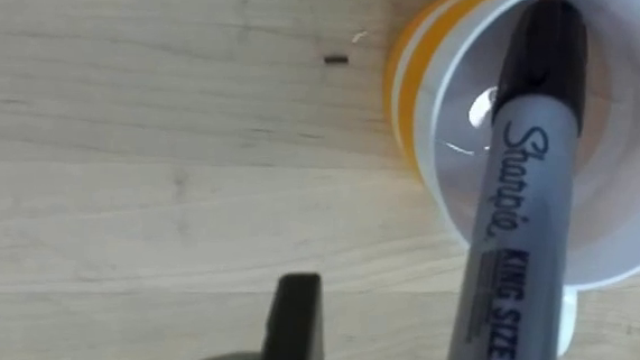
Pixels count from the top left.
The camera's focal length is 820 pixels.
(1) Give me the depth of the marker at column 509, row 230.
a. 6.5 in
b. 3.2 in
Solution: a. 6.5 in
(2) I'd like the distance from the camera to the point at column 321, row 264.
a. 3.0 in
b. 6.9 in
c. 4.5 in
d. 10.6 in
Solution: d. 10.6 in
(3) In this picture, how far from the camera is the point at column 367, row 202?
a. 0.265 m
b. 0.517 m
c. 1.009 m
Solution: a. 0.265 m
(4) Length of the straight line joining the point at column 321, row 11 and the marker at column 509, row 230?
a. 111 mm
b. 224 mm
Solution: a. 111 mm
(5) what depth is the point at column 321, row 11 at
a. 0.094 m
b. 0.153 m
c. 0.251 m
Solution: c. 0.251 m
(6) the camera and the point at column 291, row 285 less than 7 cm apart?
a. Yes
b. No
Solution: b. No
